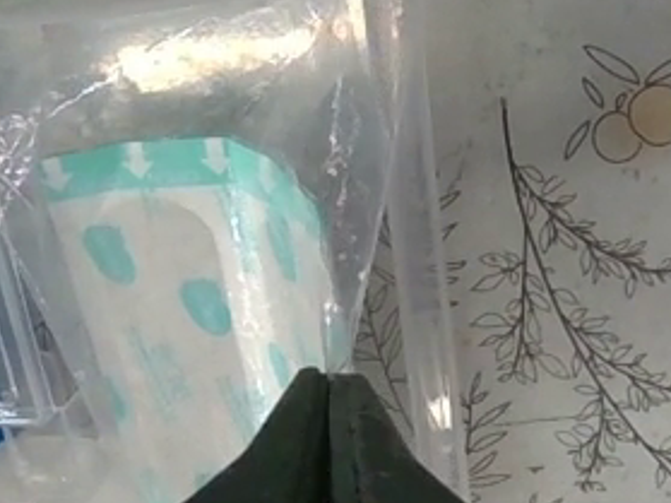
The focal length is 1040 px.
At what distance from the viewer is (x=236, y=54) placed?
0.574ft

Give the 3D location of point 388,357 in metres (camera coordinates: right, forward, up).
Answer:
(0.010, 0.197, -0.020)

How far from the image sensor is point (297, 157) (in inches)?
6.93

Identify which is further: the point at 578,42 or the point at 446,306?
the point at 446,306

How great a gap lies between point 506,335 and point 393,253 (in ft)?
0.09

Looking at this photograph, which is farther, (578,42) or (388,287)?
(388,287)

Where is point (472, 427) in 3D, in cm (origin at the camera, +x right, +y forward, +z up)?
(2.6, 19.9, -3.4)

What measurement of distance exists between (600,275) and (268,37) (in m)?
0.07

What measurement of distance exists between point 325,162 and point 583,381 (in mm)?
63

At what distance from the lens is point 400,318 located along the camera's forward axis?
0.19 meters

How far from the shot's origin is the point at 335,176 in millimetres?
177

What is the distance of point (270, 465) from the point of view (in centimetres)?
10.4

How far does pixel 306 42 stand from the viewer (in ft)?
0.56

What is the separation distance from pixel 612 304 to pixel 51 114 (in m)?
0.10

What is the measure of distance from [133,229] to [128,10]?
0.119ft

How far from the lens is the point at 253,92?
0.18 metres

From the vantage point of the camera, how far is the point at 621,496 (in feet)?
0.65

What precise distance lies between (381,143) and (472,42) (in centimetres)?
2.2

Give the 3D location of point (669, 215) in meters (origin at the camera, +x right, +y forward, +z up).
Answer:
(0.056, 0.175, 0.006)

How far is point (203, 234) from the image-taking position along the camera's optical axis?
6.82 inches
